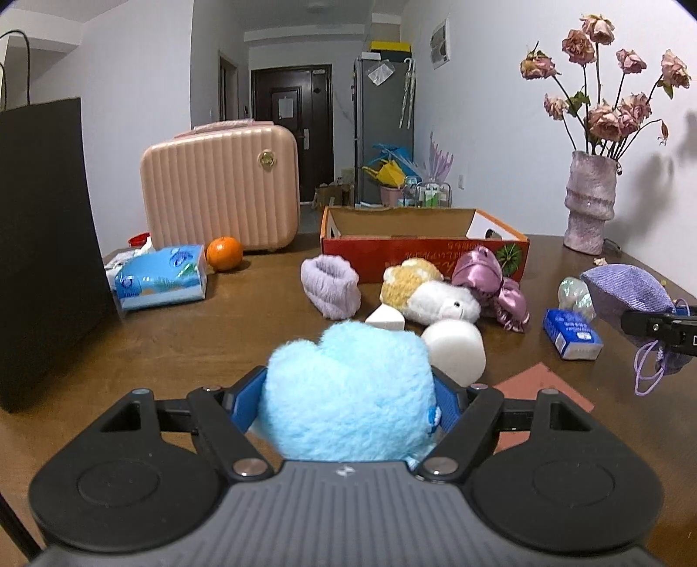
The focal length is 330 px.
Between the blue packet near x=571, y=333 and the fluffy light-blue plush near x=349, y=393, the distance is 310 mm.
A string stretched from the yellow-and-white plush near x=429, y=290 to the tissue pack near x=161, y=277 would measure 355 mm.
The camera sees the lilac fuzzy cuff near x=331, y=285 at a depth of 374 mm.
In the real scene, the lilac fuzzy cuff near x=331, y=285 and the wooden table near x=174, y=339 are separated by 201 mm, point to point.
The tissue pack near x=161, y=277 lies at roughly 404 mm from the camera.
